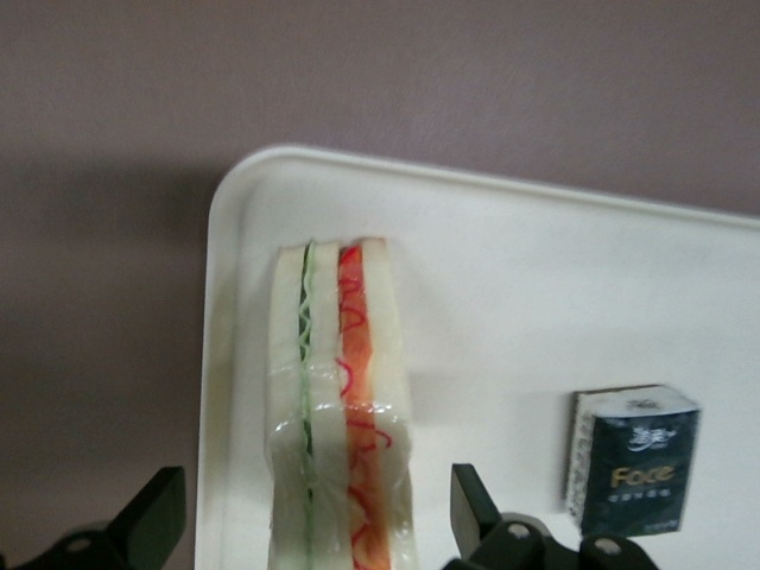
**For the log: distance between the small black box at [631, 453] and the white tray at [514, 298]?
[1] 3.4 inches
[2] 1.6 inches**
[1] 3.4 inches

